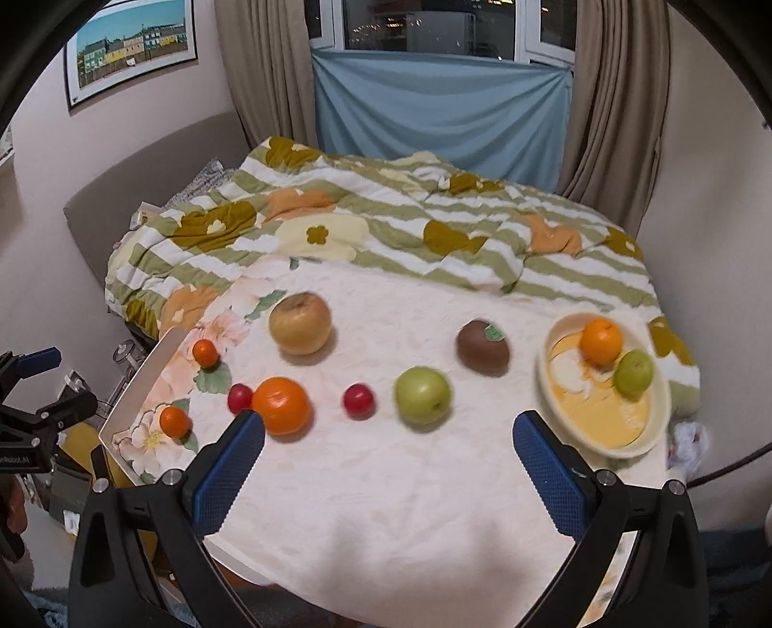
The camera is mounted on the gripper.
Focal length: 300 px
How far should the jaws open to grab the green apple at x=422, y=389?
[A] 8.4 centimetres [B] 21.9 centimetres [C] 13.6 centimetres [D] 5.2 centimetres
D
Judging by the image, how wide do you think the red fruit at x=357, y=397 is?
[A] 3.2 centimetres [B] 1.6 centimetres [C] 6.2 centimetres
A
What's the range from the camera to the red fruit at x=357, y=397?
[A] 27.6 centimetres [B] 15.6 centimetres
A
